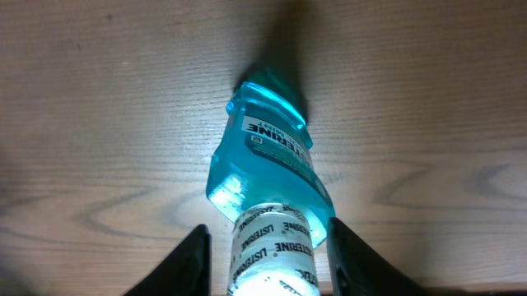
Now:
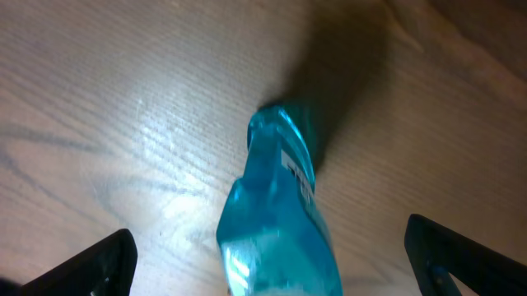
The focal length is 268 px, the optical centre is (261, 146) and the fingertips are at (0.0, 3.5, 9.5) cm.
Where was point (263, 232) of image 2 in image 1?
[229, 174]
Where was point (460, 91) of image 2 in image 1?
out of view
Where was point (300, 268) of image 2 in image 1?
[263, 188]
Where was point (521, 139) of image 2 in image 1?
out of view
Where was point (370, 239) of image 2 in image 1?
[387, 142]
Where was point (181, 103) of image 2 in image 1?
[175, 126]
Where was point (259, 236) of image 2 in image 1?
[227, 177]
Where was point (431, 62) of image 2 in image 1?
out of view
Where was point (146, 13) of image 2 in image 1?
[112, 82]
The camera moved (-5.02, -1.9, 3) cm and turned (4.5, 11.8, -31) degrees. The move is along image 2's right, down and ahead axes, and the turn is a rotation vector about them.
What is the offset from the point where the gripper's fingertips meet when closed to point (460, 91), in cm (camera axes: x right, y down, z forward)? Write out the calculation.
In image 1: out of view, so can't triangulate
Depth by eye ≈ 18.8 cm
Right of the camera ≈ 14.2 cm
Down from the camera ≈ -3.9 cm
From the fingertips = (right, down, depth) - fingertips = (14.2, -3.9, 18.8) - (0.0, 3.5, 9.5) = (14.2, -7.4, 9.3) cm
Between the fingers? no
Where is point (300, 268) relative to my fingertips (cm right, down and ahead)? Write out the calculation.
In image 1: (263, 188)
Lens distortion: small
Without the rotation = (263, 188) rotated by (-4.5, -11.8, 31) degrees = (180, 190)
Disparity in x = 180 - 300 = -120 px
Pixels from centre = 180 - 261 = -81 px
Depth = (focal length · move right - pixels from centre · move ahead) / disparity = (268 · (-5.02) - (-81) · 3) / (-120) = (-1345.36 - (-243)) / (-120) = -1102.36 / (-120) = 9.2 cm
Right of the camera = (x - centre x) · depth / focal length = (300 - 261) · 9.2 / 268 = 1.3 cm
Down from the camera = (y - centre y) · depth / focal length = (268 - 146) · 9.2 / 268 = 4.2 cm
From the fingertips = (right, down, depth) - fingertips = (1.3, 4.2, 9.2) - (0.0, 3.5, 9.5) = (1.3, 0.7, -0.3) cm
Between the fingers? yes
